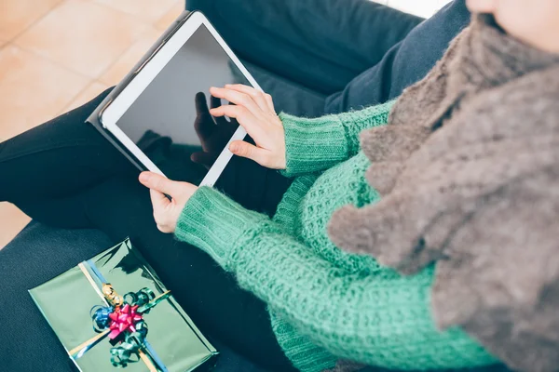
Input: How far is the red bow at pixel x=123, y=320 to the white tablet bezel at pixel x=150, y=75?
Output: roughly 27.9 centimetres
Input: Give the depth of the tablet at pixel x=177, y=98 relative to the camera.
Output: Depth: 69.6 centimetres.
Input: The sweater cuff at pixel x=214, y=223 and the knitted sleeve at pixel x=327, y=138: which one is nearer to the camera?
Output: Going with the sweater cuff.
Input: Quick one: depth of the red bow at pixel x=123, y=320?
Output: Roughly 66.7 centimetres from the viewpoint.
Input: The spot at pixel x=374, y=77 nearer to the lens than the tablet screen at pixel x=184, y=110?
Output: No
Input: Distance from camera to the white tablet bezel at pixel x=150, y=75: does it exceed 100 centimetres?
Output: No
